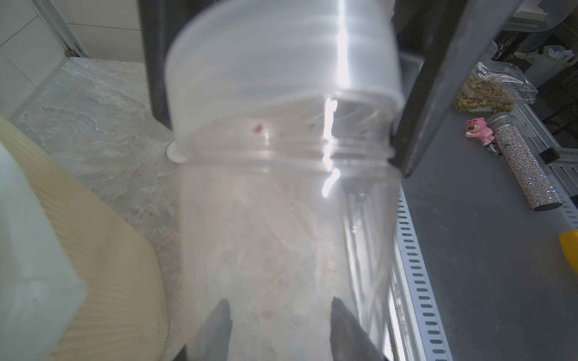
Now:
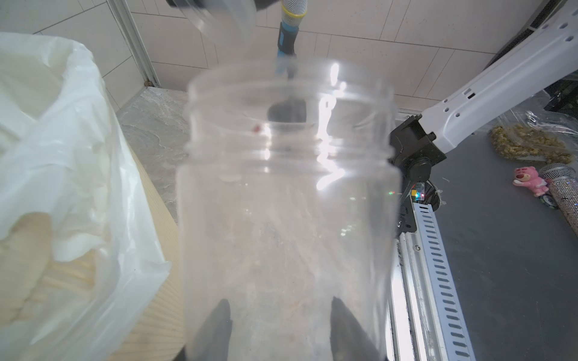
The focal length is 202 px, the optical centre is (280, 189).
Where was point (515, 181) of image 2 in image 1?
[467, 133]
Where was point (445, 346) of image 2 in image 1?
[410, 297]
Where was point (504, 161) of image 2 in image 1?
[458, 115]
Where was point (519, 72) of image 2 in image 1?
moved
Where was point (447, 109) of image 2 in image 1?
moved
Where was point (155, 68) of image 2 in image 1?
[75, 32]
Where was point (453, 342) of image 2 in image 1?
[416, 288]
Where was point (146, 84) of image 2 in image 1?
[68, 54]
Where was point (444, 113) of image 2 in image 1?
moved
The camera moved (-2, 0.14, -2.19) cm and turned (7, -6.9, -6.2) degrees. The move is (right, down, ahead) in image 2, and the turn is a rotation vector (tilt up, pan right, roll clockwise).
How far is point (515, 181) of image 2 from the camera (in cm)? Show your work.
In image 1: (467, 133)
Lens distortion: small
Corrected for the turn = (467, 133) rotated by (-7, 6.9, 6.2) degrees = (517, 177)
Shift in y = 177 − 181 = -4 px, too small to triangulate
Depth ≈ 47.6 cm
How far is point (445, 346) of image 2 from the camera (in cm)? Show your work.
In image 1: (410, 297)
Lens distortion: small, but non-square pixels can throw off triangulation
Depth ≈ 30.1 cm
